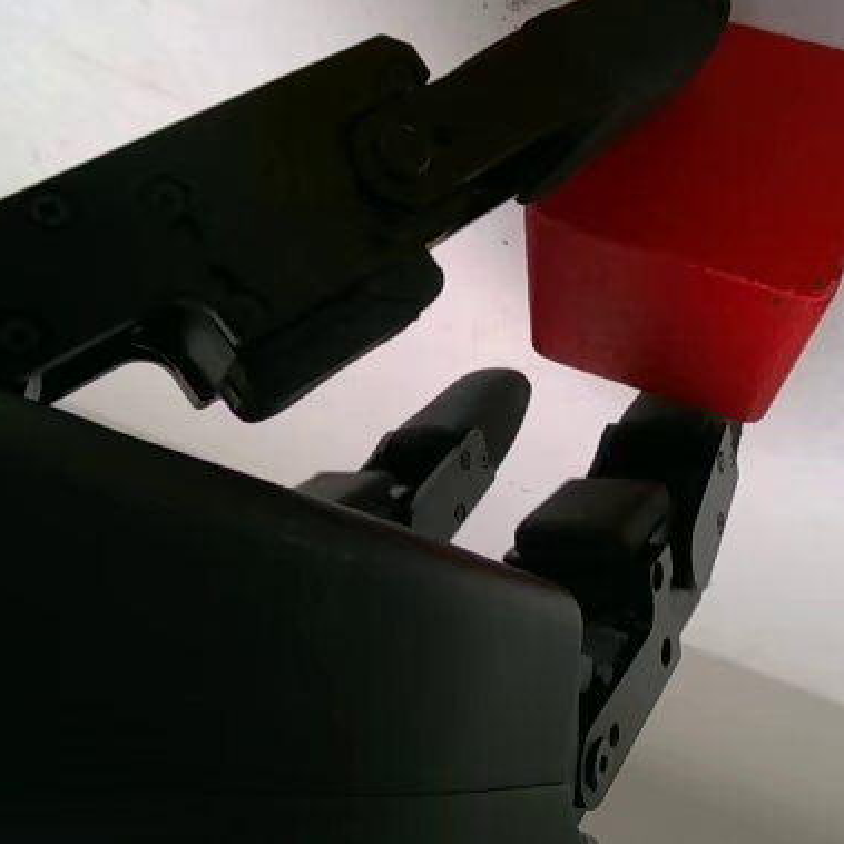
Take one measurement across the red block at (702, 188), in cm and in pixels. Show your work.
Physical size ~ 6.1 cm
Endpoints: (638, 386), (755, 29)
Apparent size = sqrt((755 - 638)**2 + (386 - 29)**2) = 376 px
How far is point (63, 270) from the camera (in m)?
0.073
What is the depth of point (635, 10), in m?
0.109
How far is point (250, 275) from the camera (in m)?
0.082
